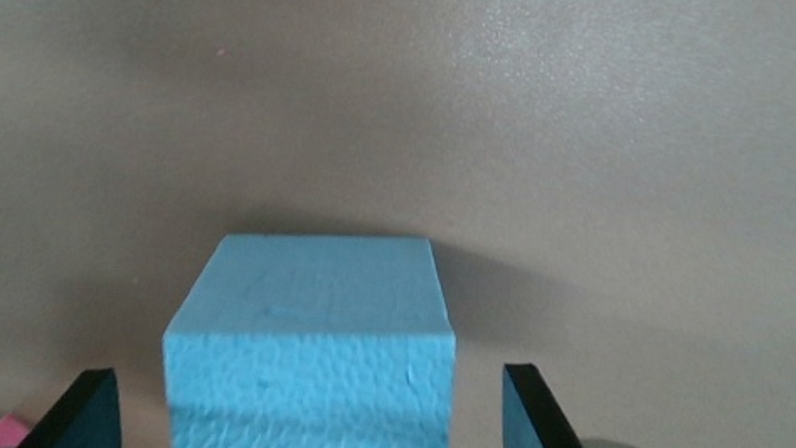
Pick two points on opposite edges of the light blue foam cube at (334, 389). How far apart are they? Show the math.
Physical size: about 5.7 cm
Edges: (167, 389), (451, 389)
Size in pixels = 451 - 167 = 284 px
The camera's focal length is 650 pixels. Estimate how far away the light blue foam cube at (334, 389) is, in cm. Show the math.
Depth = focal length * physical size / size in pixels = 650 * 5.7 / 284 = 13.0 cm
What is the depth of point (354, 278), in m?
0.156
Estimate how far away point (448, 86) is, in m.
0.178
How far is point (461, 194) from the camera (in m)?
0.184
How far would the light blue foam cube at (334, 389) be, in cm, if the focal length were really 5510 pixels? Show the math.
Depth = focal length * physical size / size in pixels = 5510 * 5.7 / 284 = 110.6 cm
